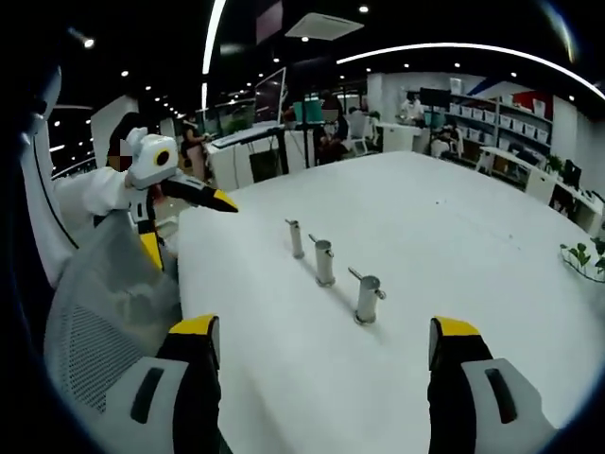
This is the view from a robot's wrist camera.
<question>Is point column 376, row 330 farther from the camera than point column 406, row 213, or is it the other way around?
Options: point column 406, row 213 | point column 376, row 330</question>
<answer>point column 406, row 213</answer>
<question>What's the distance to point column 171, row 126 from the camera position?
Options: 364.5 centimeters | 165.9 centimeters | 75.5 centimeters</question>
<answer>364.5 centimeters</answer>
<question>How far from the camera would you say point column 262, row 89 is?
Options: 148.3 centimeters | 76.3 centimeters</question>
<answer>76.3 centimeters</answer>
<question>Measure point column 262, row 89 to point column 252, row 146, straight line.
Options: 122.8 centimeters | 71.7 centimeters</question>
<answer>122.8 centimeters</answer>
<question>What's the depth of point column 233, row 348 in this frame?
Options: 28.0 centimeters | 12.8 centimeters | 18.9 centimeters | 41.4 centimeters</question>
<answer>18.9 centimeters</answer>
